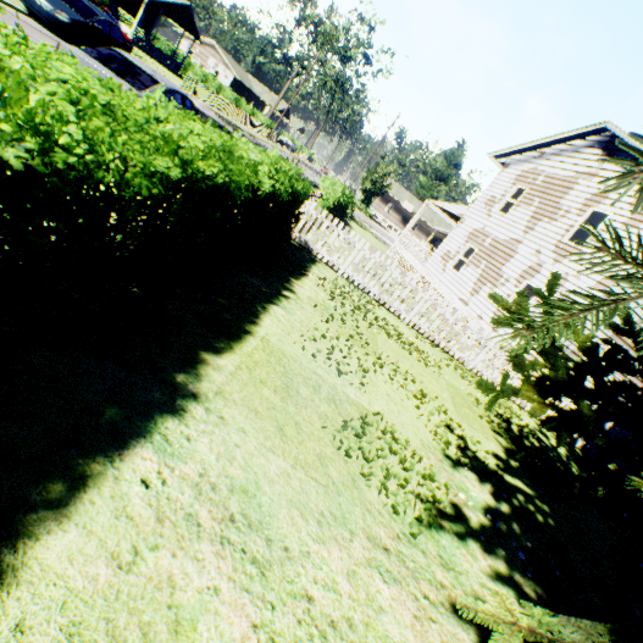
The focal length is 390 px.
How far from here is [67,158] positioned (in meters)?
2.22

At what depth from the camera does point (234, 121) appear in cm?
4113

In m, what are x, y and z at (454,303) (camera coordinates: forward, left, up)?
(18.58, -6.51, 0.91)

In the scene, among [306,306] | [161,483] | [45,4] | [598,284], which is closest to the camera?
[161,483]

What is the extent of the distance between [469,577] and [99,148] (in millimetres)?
4825

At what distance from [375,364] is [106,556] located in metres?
5.38

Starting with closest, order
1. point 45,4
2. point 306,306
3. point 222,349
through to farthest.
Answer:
point 222,349 < point 306,306 < point 45,4

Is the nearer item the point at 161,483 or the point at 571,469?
the point at 161,483

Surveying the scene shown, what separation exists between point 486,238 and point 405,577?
59.3 ft

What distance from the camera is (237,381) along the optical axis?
4.26 m

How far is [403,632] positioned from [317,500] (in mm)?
1140

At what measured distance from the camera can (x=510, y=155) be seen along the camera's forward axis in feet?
65.1

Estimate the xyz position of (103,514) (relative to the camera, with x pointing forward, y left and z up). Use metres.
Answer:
(2.40, 1.27, -1.13)

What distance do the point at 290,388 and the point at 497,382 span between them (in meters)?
9.32

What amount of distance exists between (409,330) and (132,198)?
9505mm

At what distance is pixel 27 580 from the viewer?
6.45ft

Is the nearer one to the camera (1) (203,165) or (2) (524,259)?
(1) (203,165)

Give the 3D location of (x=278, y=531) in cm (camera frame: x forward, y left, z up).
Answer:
(301, 31, -159)

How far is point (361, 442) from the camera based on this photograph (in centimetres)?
464

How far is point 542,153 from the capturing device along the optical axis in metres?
18.0

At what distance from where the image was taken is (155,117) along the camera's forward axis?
3944 mm

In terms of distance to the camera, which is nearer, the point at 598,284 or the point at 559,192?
the point at 598,284

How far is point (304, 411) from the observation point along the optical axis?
4.55 m
